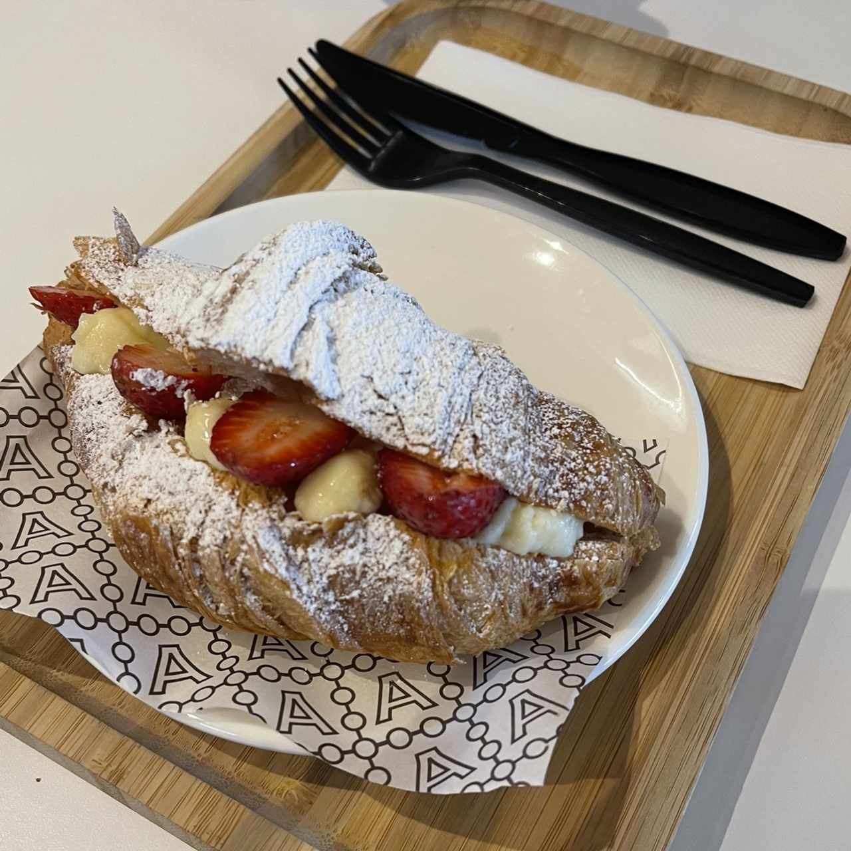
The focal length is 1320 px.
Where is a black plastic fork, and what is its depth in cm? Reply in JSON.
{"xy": [443, 165], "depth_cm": 43.7}
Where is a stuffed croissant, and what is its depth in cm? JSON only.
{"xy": [333, 451], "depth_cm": 31.3}
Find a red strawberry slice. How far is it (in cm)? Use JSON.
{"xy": [275, 439], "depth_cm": 30.8}
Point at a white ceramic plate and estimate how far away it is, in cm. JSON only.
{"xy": [538, 339], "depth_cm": 38.1}
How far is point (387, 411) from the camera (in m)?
0.310
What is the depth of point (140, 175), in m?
0.475
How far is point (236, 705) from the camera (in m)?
0.321
